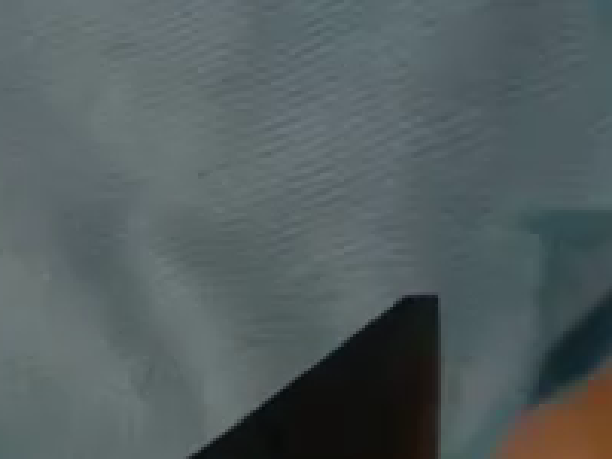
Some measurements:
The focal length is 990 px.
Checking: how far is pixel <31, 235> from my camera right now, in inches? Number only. 7.7
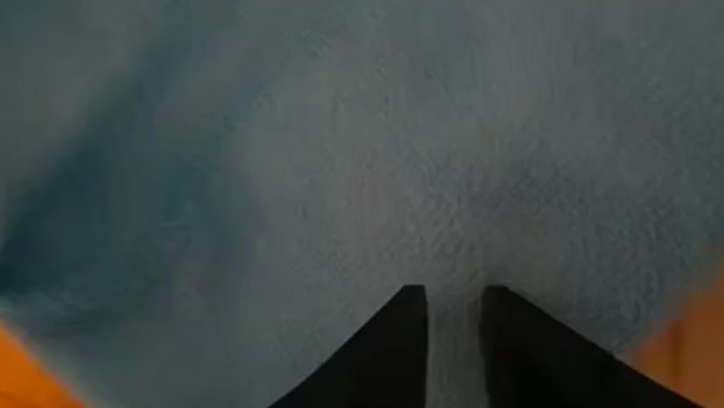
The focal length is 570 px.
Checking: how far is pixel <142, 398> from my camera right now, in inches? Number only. 5.4
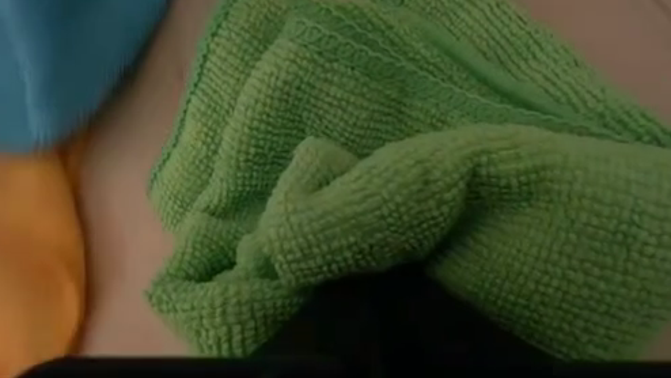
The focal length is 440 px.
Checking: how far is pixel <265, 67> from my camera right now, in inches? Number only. 4.1
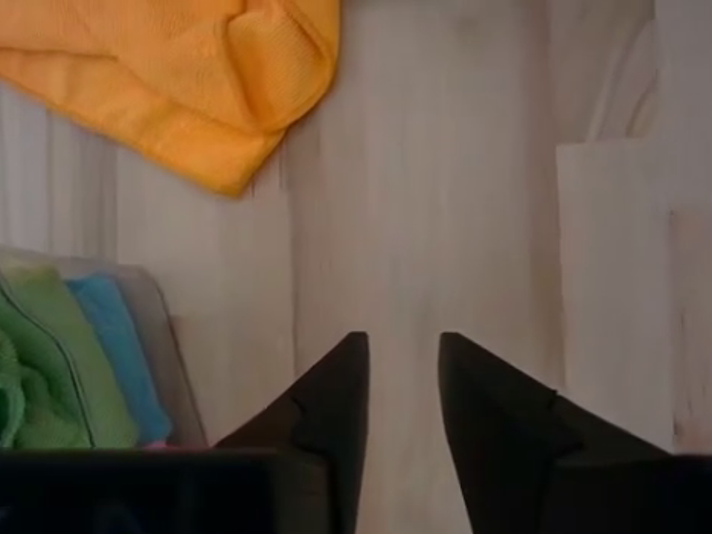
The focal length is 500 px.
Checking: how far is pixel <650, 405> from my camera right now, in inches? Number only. 8.9
